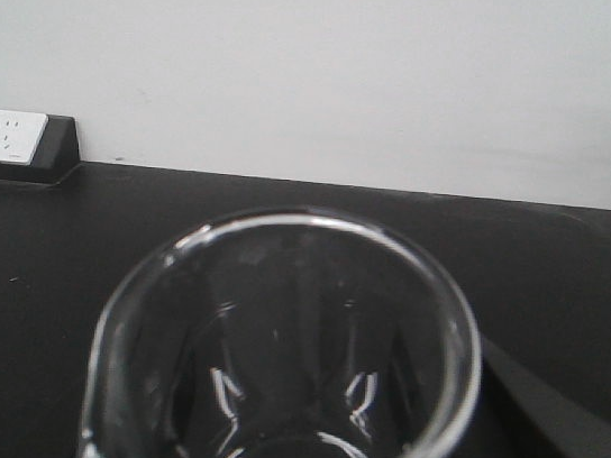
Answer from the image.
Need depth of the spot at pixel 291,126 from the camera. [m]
0.789 m

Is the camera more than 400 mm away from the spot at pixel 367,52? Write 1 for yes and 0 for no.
1

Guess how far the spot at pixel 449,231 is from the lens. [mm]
726 mm

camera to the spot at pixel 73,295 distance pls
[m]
0.547 m

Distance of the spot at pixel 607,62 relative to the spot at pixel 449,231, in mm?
295 mm

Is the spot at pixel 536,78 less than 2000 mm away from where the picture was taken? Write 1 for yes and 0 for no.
1

